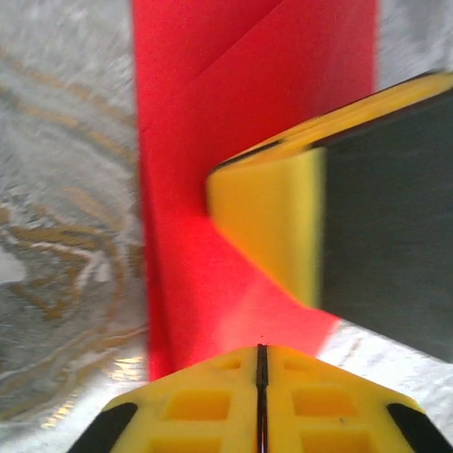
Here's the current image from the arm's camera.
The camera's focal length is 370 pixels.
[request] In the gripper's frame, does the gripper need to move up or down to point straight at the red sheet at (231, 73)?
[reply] To aim directly at the red sheet at (231, 73), the end effector must shift, in its own frame, up.
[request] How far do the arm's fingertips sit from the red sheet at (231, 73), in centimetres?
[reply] The separation between the fingertips and the red sheet measures 7.8 cm.
